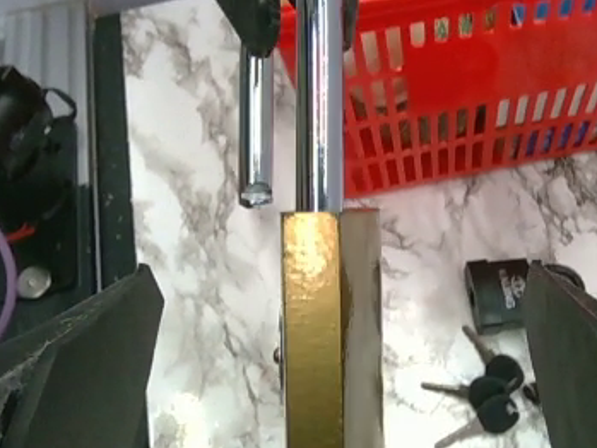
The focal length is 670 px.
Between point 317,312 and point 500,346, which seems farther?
point 500,346

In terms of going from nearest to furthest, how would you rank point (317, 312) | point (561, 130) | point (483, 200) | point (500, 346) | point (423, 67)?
1. point (317, 312)
2. point (423, 67)
3. point (500, 346)
4. point (561, 130)
5. point (483, 200)

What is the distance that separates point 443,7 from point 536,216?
0.240m

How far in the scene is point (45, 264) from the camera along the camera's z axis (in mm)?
597

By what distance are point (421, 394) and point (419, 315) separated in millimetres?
63

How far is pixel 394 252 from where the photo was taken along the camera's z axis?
0.555 metres

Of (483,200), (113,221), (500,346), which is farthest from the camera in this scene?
(113,221)

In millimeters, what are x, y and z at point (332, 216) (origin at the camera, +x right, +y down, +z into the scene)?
(5, -1, 101)

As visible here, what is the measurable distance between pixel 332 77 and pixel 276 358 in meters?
0.428

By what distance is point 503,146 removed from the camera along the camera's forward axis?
0.539 metres

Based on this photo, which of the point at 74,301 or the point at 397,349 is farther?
the point at 74,301

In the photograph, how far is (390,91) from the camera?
456 mm

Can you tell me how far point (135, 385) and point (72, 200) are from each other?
1.707 feet

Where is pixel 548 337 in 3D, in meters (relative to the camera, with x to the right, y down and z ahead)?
(0.049, 0.023, 0.129)

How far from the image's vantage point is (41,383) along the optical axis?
0.332ft

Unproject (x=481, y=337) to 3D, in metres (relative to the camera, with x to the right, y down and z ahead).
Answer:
(0.140, 0.087, 0.504)

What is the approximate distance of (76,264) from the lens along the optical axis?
592 millimetres

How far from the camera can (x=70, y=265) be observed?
1.941 feet

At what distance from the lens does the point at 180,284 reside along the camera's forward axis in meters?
0.573

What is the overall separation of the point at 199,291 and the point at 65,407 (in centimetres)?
46.2

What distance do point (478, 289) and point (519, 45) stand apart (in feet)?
0.595

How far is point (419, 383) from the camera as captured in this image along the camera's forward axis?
49.3 cm

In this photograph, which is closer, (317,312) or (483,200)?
(317,312)
